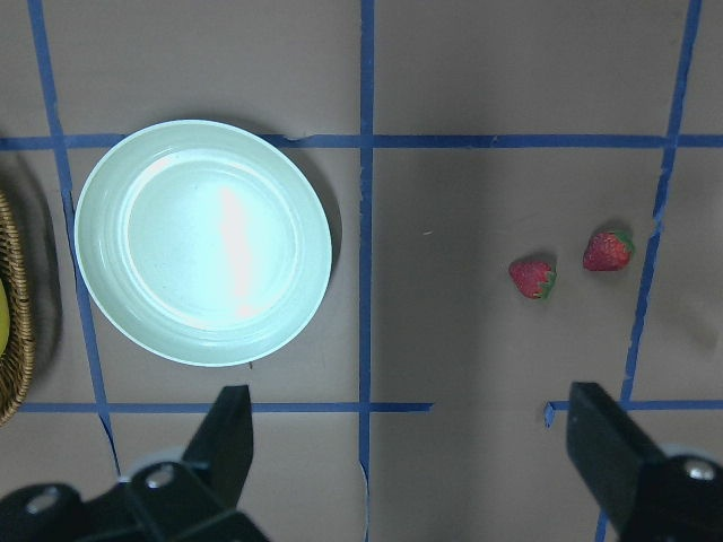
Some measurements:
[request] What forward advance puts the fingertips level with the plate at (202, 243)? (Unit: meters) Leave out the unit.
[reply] 0.272
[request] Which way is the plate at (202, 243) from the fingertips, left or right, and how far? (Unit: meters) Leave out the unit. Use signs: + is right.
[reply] -0.154
